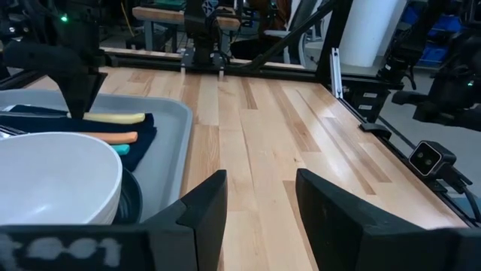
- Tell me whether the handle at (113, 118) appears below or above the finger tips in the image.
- above
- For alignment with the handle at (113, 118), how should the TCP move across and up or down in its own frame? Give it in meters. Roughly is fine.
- left 0.22 meters and down 0.05 meters
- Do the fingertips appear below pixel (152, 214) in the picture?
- no
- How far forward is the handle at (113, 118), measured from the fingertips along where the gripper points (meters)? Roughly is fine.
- 0.28 meters
